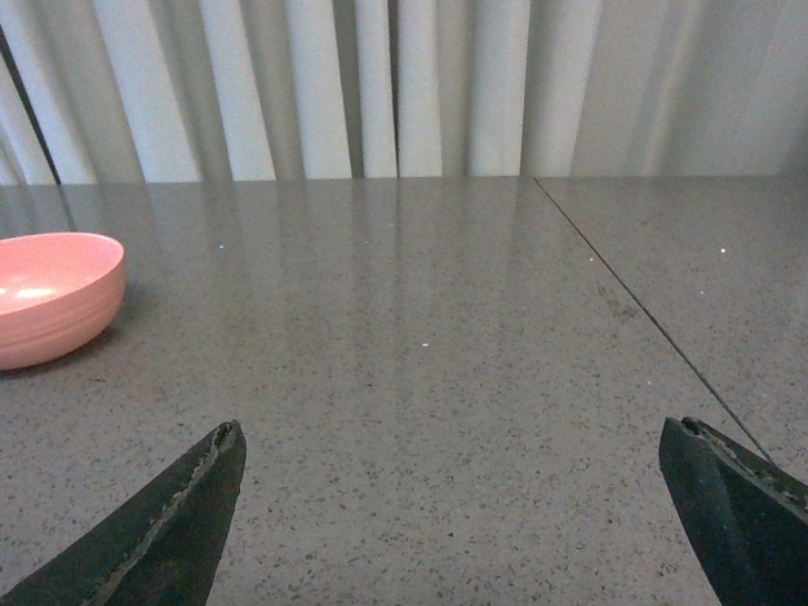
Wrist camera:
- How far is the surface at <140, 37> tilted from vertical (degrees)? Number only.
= 4
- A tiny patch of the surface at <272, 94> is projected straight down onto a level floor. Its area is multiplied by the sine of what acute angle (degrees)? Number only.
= 1
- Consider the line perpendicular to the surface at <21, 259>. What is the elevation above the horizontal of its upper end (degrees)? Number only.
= 16
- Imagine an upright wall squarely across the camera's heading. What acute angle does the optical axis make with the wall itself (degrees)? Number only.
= 62
